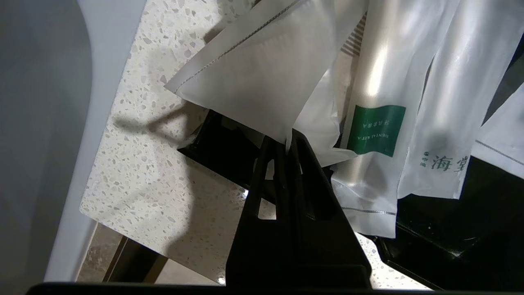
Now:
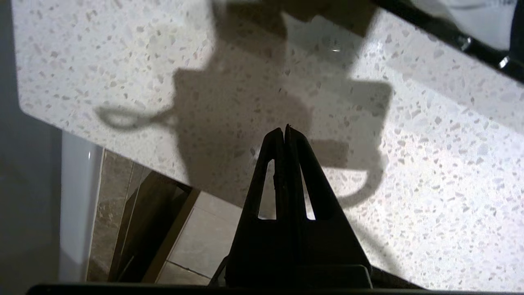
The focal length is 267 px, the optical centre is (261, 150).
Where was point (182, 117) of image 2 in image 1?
[200, 230]
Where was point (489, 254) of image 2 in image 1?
out of view
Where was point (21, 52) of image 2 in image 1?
[93, 179]
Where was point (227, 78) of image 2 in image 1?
[236, 212]
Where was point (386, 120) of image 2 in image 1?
hidden
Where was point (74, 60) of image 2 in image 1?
[130, 188]
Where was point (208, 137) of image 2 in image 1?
[217, 245]
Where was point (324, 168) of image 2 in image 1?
hidden
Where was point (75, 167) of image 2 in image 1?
[76, 215]
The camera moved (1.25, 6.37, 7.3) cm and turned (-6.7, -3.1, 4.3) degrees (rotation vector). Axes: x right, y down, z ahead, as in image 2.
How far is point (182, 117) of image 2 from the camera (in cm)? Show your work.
In image 1: (200, 230)
Lens distortion: small
Without the rotation = (200, 230) rotated by (6.7, 3.1, -4.3) degrees = (221, 200)
Disparity in y = 200 - 117 = 83 px
Pixels from centre = 200 - 150 = 50 px
Depth = (focal length * move down - pixels from centre * move ahead) / disparity = (267 * 6.37 - 50 * 7.3) / 83 = (1700.79 - 365) / 83 = 1335.79 / 83 = 16.1 cm
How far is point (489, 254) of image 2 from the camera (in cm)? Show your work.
In image 1: out of view, so can't triangulate
Depth by eye ~ 18.1 cm
